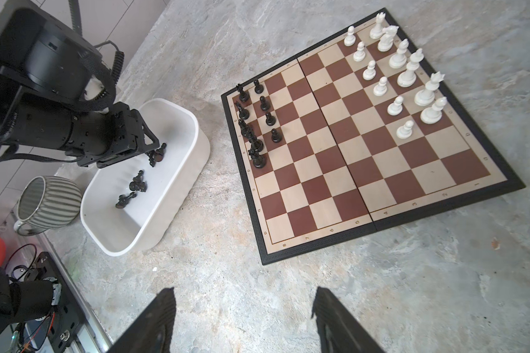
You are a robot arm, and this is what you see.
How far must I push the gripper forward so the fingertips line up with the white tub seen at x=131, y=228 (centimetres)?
25.9 centimetres more.
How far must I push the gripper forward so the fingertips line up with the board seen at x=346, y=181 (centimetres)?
18.2 centimetres more.
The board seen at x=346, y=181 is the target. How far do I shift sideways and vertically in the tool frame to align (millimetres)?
Aligning the claw with the board seen at x=346, y=181 in the gripper's own frame takes 138 millimetres right and 36 millimetres down.
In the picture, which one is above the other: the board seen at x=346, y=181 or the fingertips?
The board seen at x=346, y=181 appears above the fingertips in the picture.
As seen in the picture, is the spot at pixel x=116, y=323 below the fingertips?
Yes.
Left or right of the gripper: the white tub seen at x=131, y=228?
I'd say left.
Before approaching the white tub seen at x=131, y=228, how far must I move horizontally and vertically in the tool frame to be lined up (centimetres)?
It's 20.9 centimetres left and 16.6 centimetres down in the gripper's frame.
